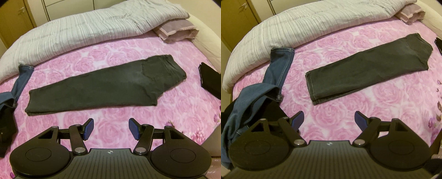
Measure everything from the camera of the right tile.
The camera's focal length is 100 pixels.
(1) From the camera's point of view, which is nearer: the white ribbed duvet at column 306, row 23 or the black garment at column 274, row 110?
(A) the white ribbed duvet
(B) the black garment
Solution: (B) the black garment
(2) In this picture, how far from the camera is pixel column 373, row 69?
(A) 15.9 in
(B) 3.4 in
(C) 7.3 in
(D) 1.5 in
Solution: (A) 15.9 in
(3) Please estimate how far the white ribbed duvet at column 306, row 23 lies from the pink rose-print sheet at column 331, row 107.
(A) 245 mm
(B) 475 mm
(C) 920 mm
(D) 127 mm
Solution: (B) 475 mm
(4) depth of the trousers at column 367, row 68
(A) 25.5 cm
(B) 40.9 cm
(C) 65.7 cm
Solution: (B) 40.9 cm
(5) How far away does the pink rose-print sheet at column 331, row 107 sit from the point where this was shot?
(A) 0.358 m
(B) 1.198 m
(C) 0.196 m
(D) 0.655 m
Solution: (A) 0.358 m
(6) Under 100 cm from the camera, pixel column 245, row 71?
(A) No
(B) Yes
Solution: (B) Yes
